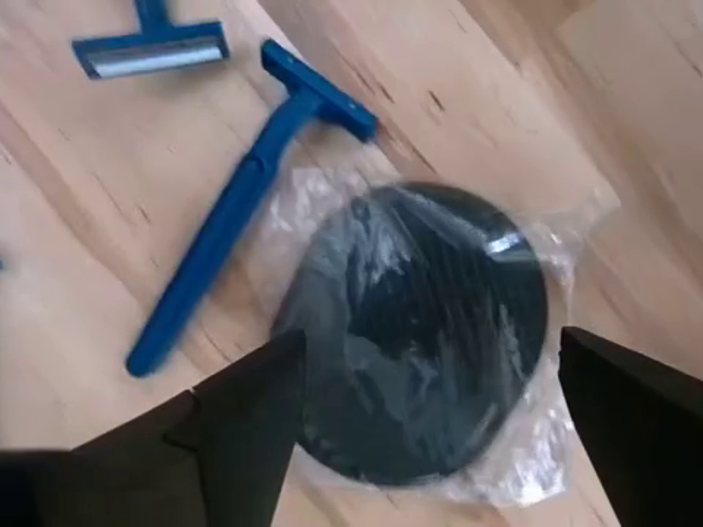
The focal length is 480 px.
Move the jaws to point at the blue razor at <243, 204>: how far each way in cm? A rough figure will do. Return JSON. Count right and up as positive.
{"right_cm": -6, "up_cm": 2}
How far must the jaws travel forward to reach the level of the blue razor at <243, 204> in cm? A rough figure will do. Return JSON.
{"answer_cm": 5}
